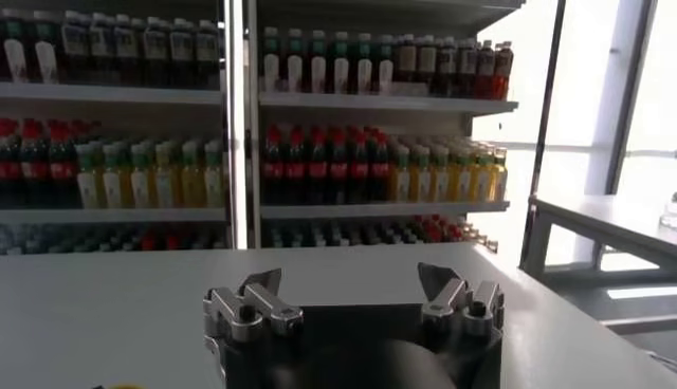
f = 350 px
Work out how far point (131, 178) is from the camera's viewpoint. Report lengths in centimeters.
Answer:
105.4 centimeters
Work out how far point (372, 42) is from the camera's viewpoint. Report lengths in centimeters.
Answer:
112.2 centimeters
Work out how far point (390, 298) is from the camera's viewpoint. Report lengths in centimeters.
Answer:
46.4 centimeters
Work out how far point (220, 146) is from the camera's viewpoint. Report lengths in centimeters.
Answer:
110.1 centimeters
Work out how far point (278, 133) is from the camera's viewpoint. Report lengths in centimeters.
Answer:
115.8 centimeters
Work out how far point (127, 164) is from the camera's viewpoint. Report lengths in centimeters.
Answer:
107.1 centimeters
